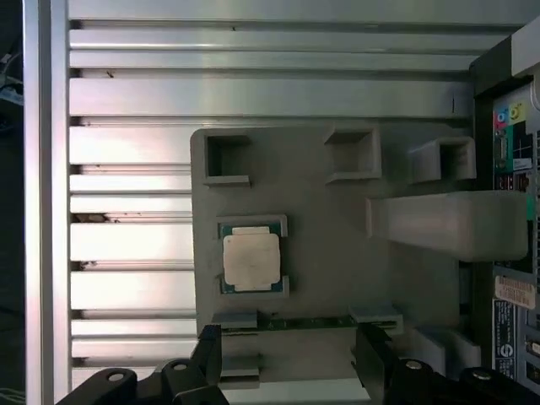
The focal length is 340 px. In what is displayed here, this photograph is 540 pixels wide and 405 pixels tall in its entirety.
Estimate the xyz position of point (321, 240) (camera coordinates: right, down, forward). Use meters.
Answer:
(0.043, 0.026, 0.271)

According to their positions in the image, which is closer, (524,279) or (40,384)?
(524,279)

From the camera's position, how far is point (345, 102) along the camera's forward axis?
0.279m

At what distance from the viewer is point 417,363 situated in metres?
0.111

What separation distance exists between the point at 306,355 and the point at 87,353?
7.14 inches

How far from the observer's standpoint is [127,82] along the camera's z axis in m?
0.274

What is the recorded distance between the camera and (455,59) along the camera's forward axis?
281mm

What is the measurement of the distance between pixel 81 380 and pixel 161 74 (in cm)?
26.1

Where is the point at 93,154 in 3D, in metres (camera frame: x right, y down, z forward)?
(-0.144, -0.043, 0.273)

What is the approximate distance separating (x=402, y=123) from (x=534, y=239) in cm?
12.7

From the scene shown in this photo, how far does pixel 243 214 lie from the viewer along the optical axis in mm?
268

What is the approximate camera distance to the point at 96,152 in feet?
0.897

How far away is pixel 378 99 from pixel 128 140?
21.0 centimetres

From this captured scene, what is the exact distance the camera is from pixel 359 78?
0.918 ft

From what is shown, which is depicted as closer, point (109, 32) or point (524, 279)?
point (524, 279)

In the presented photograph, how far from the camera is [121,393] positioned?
96 millimetres

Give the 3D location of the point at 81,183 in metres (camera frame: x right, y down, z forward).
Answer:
(-0.154, -0.020, 0.274)

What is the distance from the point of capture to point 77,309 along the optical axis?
0.275 metres

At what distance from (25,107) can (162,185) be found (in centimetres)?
12.8

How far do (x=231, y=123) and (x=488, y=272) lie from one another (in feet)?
0.788

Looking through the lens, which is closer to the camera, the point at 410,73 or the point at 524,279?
the point at 524,279
